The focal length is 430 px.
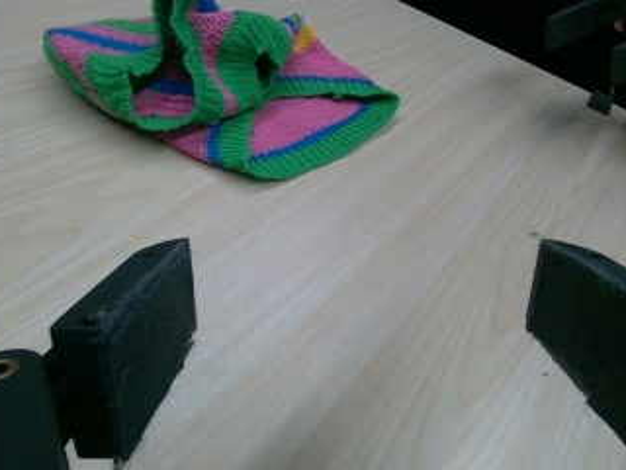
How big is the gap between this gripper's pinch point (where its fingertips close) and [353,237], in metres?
0.10

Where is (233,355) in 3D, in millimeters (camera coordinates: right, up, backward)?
(-30, -46, -163)

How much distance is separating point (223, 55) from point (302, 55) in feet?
0.31

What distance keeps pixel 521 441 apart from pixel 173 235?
0.551ft

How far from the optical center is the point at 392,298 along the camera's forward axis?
0.641 feet

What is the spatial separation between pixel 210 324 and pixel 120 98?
0.13 metres

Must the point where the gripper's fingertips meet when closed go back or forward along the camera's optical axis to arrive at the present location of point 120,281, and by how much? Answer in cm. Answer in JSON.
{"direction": "back", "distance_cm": 3.8}

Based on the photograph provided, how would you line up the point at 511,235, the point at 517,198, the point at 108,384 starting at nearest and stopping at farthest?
the point at 108,384 → the point at 511,235 → the point at 517,198

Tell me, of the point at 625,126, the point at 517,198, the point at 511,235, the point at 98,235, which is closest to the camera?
the point at 98,235

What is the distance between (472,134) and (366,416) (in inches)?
9.20

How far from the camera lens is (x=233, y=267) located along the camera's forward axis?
191 millimetres

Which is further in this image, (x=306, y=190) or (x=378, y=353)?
(x=306, y=190)

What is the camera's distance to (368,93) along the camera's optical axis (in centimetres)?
30.0

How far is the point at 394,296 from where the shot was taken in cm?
19.6

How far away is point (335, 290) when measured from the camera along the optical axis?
19.2cm

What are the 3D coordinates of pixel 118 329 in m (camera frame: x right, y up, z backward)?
(-0.030, -0.014, -0.065)

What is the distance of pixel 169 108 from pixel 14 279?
0.12 meters

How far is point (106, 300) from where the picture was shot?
68 millimetres

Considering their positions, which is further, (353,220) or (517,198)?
(517,198)

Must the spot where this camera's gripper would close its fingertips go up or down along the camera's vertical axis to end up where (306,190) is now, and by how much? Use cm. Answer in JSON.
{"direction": "up", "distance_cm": 3.2}

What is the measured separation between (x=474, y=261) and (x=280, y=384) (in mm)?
123

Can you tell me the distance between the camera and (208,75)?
239 mm

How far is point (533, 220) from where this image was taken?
0.839 ft

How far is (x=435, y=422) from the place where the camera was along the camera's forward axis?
159mm

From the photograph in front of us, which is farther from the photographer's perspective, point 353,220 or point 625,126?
point 625,126

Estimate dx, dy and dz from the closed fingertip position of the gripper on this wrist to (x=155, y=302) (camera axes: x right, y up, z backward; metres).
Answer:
(-0.041, -0.004, 0.037)

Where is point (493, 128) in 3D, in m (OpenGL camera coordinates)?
(0.141, 0.083, -0.326)
